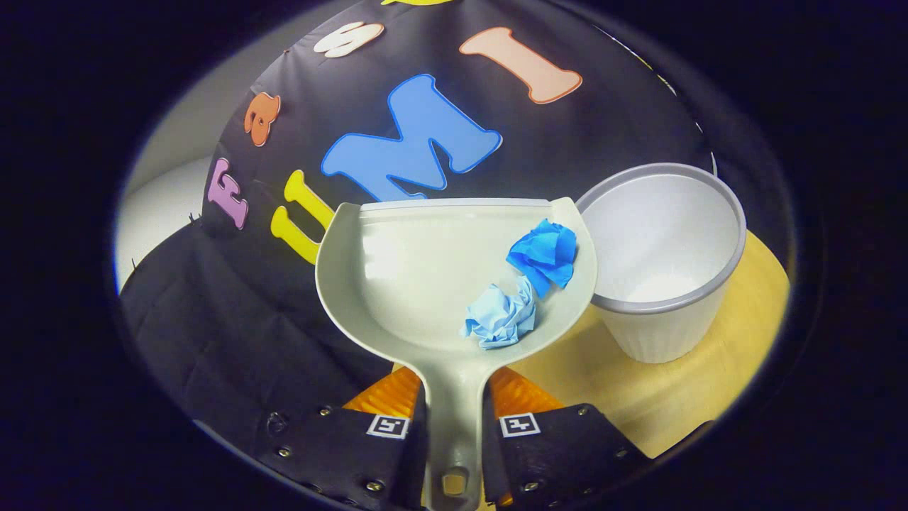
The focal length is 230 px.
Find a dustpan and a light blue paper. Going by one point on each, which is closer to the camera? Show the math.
Dustpan: at (425, 277), depth: about 17.1 cm
Light blue paper: at (501, 316), depth: about 14.6 cm
Comparison: 14.6 < 17.1
Closer: light blue paper
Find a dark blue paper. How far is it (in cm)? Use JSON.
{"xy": [545, 254], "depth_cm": 15.0}
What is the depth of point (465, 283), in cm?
16.7
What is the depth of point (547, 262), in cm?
14.9
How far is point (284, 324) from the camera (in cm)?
71.3
